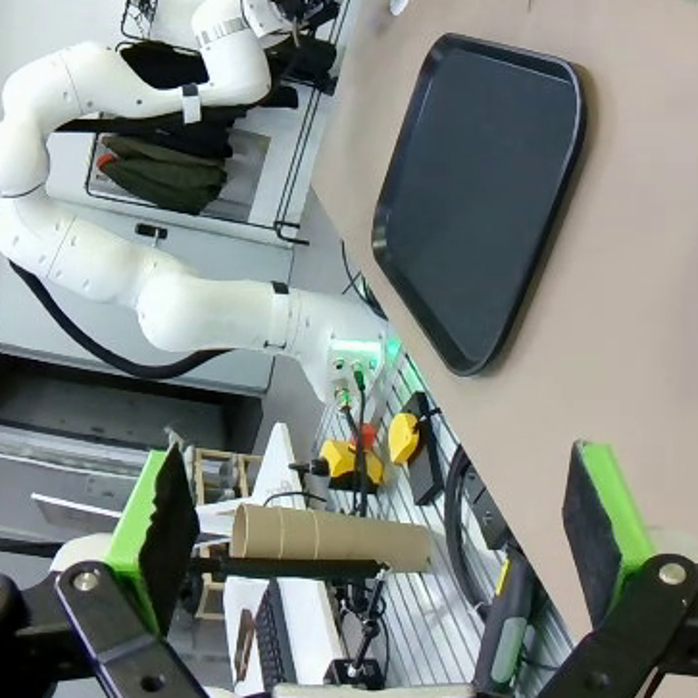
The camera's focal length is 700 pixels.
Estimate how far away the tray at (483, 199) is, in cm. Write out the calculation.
Physical span ≈ 26.5 cm
Edges: (428, 337), (520, 51)
Span in the image = √((520 − 428)² + (337 − 51)²) = 300 px
Distance = focal length × physical span ÷ span in the image = 700 × 26.5 ÷ 300 = 61.8 cm
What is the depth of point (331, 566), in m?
0.81
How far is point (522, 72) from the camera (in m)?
0.57
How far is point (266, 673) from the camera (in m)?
1.11
